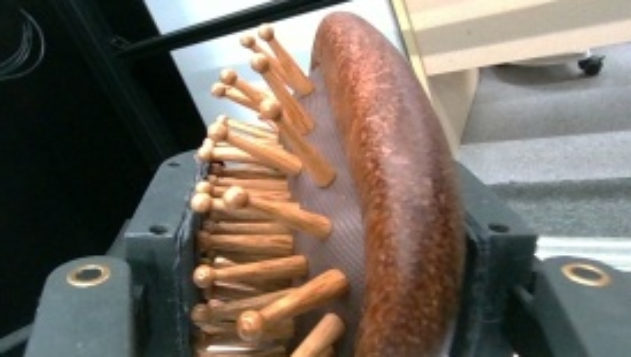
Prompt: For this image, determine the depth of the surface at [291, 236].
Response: 99 millimeters

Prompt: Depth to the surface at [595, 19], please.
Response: 1173 millimeters

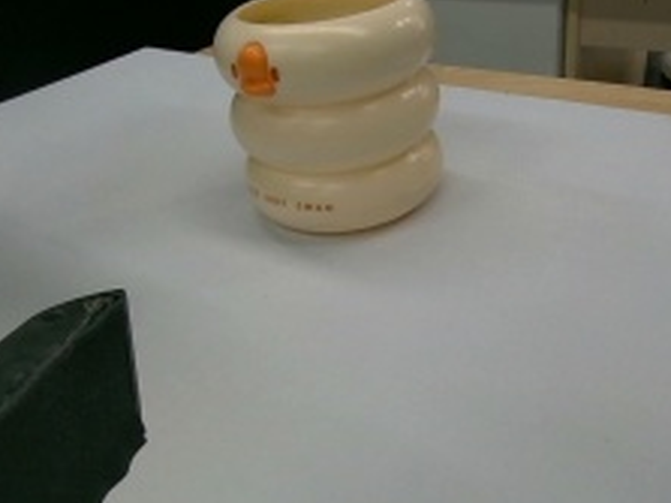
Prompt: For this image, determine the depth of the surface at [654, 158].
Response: 343 millimeters

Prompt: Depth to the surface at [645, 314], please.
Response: 241 millimeters

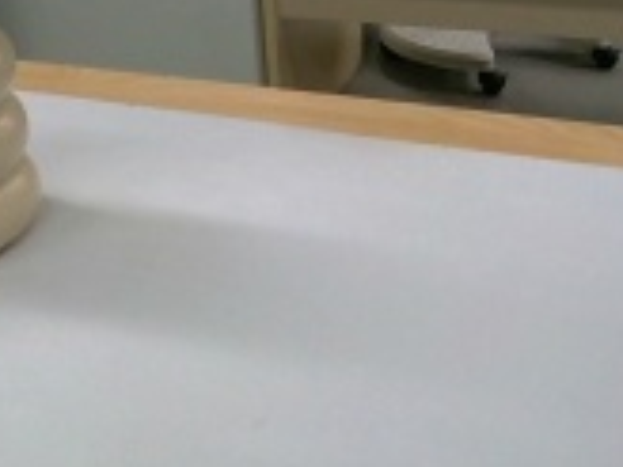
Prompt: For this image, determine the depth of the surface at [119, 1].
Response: 1635 millimeters

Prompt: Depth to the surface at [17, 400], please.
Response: 300 millimeters

